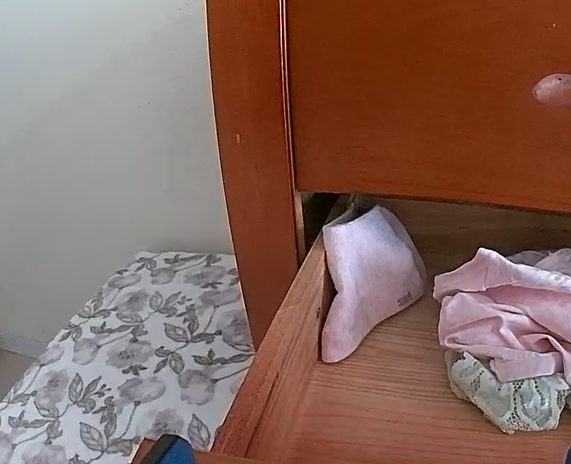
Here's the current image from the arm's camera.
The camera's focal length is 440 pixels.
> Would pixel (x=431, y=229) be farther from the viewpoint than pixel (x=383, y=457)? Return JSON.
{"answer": true}
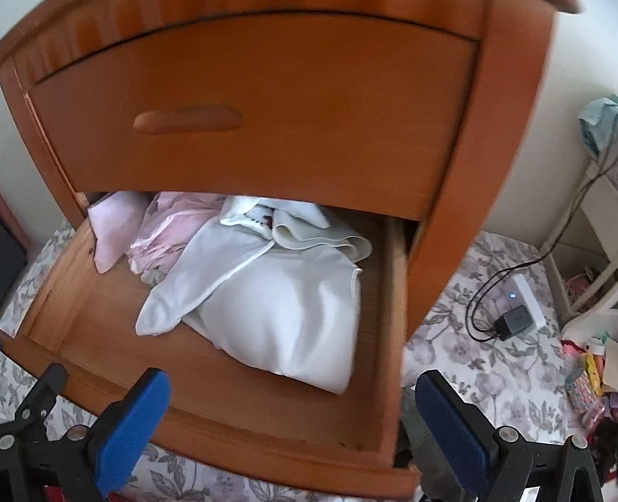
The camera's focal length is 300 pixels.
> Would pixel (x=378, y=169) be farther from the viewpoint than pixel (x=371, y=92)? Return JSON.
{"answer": true}
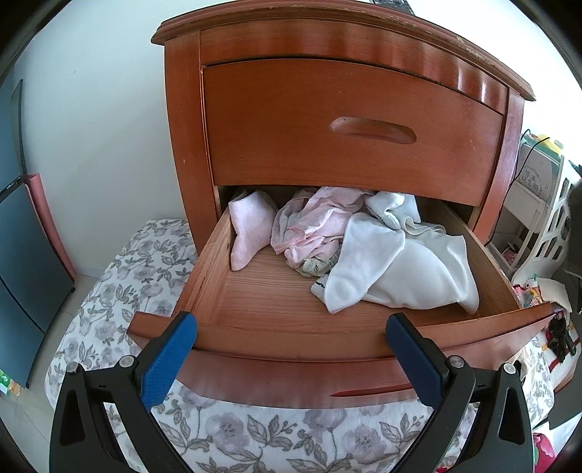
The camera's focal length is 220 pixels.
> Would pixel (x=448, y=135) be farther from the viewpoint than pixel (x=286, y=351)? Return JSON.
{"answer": true}
